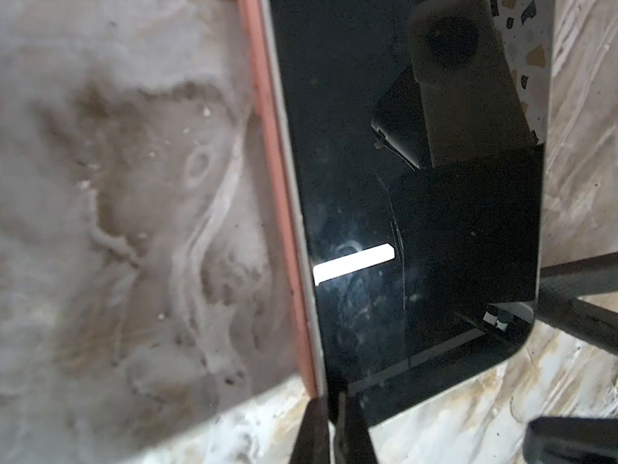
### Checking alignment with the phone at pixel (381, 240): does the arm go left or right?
right

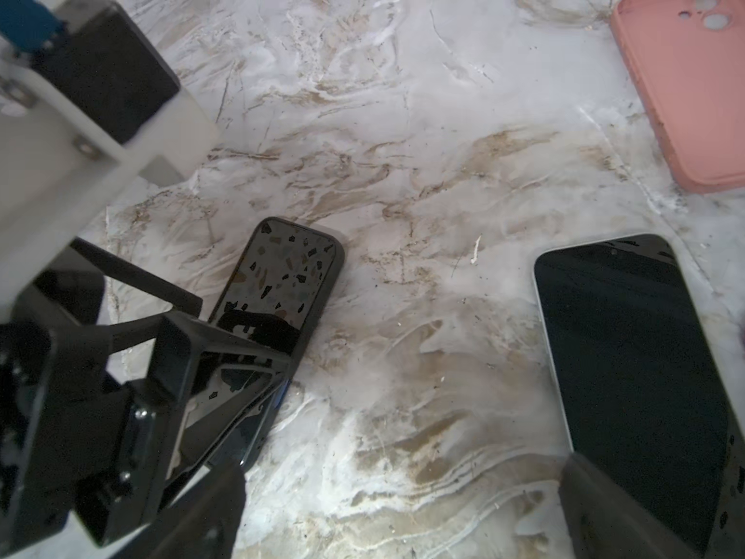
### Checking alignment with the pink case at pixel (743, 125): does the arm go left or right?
right

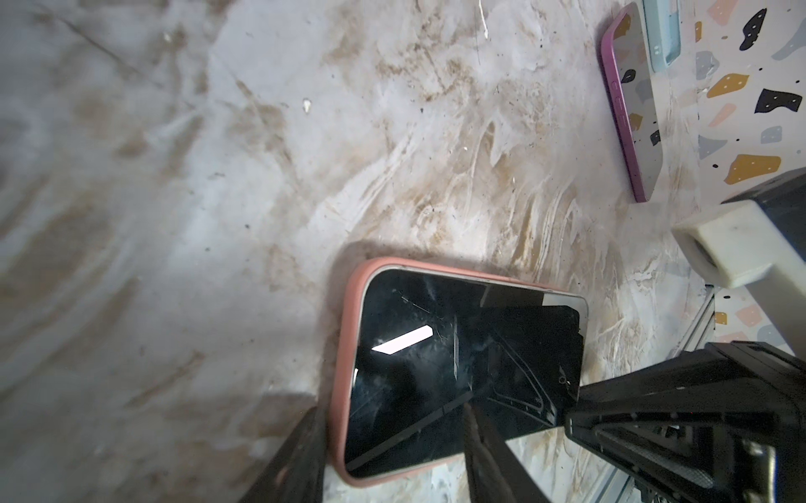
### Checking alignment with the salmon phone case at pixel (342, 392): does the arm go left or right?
left

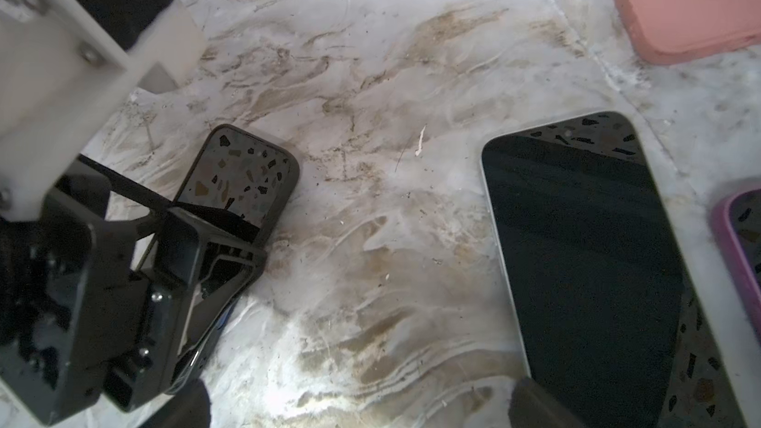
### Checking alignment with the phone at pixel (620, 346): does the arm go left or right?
right

